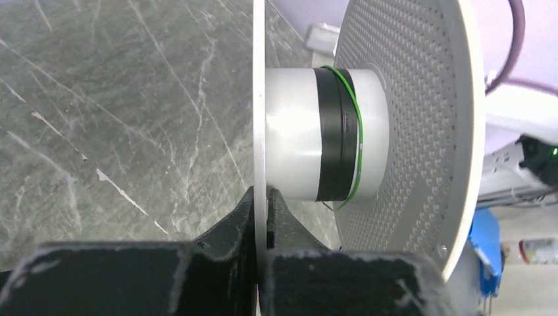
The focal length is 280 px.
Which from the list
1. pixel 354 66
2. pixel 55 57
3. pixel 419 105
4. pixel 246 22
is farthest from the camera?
pixel 246 22

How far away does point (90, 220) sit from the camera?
392 millimetres

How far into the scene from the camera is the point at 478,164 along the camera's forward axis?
0.091 metres

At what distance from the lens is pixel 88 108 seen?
0.436m

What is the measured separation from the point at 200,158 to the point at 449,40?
1.494 ft

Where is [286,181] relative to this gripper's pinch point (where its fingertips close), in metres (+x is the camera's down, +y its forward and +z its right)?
(-0.006, -0.001, 0.010)

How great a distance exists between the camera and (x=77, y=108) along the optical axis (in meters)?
0.429

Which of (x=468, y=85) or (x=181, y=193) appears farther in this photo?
(x=181, y=193)

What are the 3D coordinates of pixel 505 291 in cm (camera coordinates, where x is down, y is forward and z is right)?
(41.7, 88.6, 71.7)

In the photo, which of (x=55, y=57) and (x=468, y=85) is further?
(x=55, y=57)

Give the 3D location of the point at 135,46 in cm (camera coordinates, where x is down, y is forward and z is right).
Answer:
(-20.6, 51.3, -26.0)

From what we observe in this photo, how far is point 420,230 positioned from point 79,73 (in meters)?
0.525

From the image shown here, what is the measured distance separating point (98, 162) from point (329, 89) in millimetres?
403

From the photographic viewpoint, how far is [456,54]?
9.9 cm

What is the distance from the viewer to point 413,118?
125 millimetres

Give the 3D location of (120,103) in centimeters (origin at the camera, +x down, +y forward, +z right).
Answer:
(-9.4, 46.5, -26.1)

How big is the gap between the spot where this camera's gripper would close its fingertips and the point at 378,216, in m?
0.062

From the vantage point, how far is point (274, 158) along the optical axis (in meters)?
0.142

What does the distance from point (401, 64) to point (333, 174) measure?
2.46 inches

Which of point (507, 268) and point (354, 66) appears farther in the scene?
point (507, 268)

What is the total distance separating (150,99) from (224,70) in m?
0.177

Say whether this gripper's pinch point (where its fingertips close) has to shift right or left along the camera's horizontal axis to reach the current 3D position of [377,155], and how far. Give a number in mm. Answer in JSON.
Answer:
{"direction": "right", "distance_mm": 56}

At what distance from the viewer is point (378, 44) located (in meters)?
0.157

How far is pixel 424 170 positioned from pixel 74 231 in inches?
17.10

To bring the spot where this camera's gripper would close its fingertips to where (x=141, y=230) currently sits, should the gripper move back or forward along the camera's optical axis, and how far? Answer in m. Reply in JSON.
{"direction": "forward", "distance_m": 0.273}

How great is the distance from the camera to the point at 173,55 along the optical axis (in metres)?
0.549

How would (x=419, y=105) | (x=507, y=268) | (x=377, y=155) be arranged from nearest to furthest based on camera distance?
1. (x=419, y=105)
2. (x=377, y=155)
3. (x=507, y=268)
